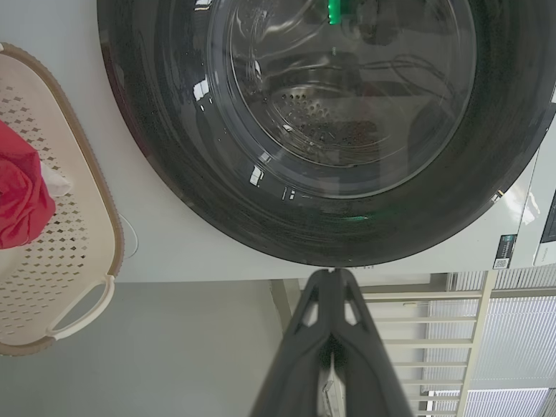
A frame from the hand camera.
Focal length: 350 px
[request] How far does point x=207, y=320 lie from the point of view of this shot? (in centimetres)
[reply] 106.0
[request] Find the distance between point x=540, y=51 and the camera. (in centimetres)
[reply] 30.0
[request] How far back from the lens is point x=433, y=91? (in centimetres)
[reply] 39.0
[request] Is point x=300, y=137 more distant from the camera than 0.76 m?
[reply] no
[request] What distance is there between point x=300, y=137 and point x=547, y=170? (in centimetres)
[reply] 32.2
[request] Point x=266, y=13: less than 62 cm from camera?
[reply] yes
